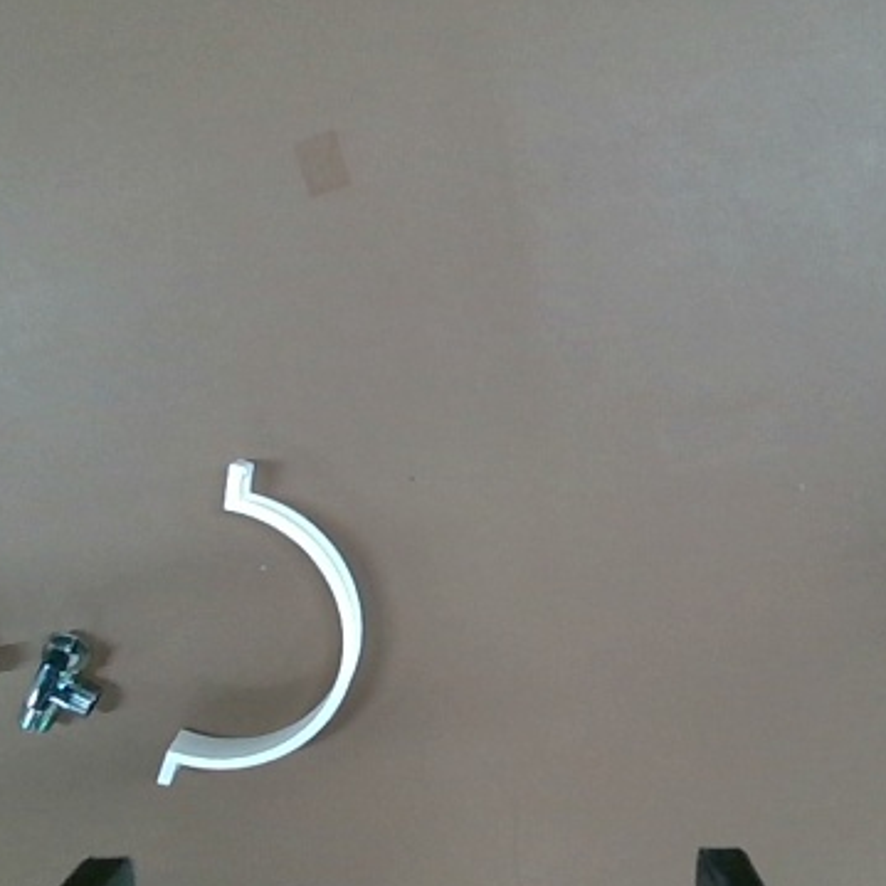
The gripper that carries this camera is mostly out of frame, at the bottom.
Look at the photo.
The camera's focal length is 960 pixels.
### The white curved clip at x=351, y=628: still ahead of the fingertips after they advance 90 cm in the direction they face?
no

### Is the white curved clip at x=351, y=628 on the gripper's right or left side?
left

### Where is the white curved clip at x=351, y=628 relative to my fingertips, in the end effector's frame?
6.4 cm to the left; 3.5 cm down; 37.7 cm forward

